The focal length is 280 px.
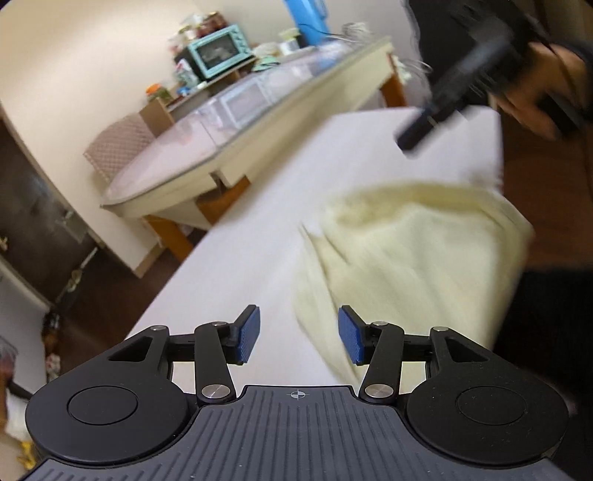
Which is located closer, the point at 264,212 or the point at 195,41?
the point at 264,212

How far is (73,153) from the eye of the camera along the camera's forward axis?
4.013 ft

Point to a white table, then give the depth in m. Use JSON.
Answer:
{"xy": [267, 222], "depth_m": 0.380}

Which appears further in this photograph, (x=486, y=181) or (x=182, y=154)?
(x=182, y=154)

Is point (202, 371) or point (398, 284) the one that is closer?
point (202, 371)

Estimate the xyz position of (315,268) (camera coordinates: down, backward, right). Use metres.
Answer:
(0.023, -0.262, 0.017)

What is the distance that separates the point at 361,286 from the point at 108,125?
1846mm

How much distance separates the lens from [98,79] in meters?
1.184

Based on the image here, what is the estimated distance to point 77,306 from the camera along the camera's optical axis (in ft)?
6.509

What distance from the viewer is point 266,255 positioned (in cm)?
33.3

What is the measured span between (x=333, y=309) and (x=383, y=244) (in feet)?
0.241

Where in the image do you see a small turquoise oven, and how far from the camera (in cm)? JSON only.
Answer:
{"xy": [219, 50], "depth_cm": 150.5}

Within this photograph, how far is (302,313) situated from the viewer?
9.62 inches

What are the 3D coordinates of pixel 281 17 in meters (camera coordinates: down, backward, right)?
(-1.416, -1.287, -0.098)

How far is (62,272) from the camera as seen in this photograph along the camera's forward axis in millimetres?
2281

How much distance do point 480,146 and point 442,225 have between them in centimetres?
17.9

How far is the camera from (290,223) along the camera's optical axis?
1.166 feet

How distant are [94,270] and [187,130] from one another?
2.418 metres

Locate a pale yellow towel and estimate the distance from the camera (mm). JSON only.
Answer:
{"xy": [415, 259], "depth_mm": 221}

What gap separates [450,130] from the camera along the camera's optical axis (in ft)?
1.158
